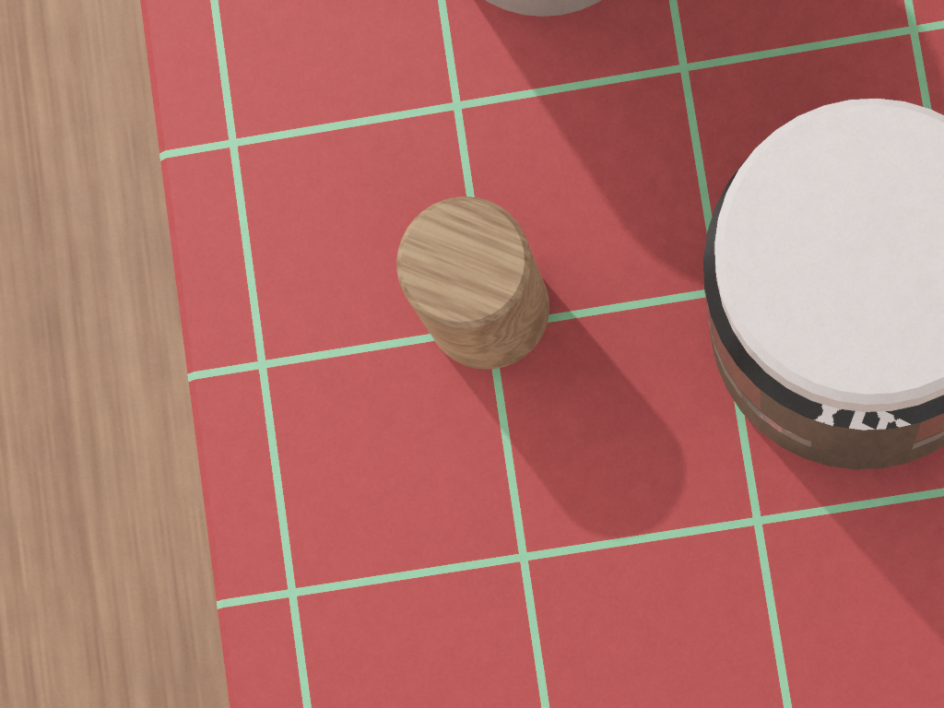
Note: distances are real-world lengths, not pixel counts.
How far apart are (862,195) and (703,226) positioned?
0.336 ft

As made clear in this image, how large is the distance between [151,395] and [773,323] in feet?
3.115

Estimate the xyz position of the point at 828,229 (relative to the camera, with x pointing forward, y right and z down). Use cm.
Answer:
(64.7, 7.9, -2.8)

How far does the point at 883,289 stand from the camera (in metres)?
0.643

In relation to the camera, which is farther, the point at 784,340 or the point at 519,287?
the point at 519,287

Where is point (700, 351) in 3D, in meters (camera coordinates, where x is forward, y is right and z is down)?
(0.740, 0.058, -0.001)

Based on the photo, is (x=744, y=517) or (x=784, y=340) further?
(x=744, y=517)

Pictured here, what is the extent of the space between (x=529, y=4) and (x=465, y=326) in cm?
10.1

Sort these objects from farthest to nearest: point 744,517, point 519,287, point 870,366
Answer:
1. point 744,517
2. point 519,287
3. point 870,366

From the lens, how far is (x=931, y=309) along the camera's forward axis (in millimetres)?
641

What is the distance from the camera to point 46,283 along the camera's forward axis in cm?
157.9

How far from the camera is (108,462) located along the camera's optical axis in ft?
5.114

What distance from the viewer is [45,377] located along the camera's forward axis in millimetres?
1570

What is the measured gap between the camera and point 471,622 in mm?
734

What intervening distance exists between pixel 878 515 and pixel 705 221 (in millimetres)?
87

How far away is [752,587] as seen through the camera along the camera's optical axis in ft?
2.390

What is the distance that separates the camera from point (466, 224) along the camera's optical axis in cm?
68.9

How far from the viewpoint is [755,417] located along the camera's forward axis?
712mm

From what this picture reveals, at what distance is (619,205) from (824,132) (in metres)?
0.107

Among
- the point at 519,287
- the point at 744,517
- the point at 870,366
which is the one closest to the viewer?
the point at 870,366

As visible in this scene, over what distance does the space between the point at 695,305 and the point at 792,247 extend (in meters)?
0.097

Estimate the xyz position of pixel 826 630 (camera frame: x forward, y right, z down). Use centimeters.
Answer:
(72.5, 8.9, 6.9)

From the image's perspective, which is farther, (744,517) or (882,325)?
(744,517)
